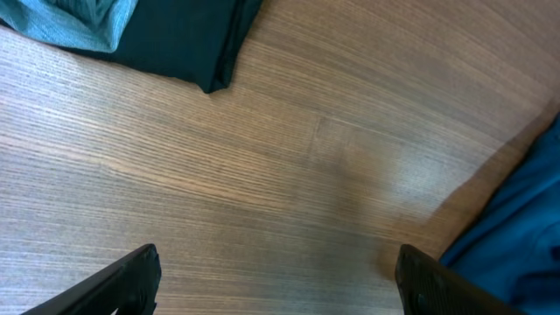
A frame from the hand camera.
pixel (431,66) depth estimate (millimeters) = 306
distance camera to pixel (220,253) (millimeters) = 252
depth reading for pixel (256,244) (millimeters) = 262
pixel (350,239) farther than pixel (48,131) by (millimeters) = 97
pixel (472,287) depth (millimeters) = 66
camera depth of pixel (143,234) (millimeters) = 228
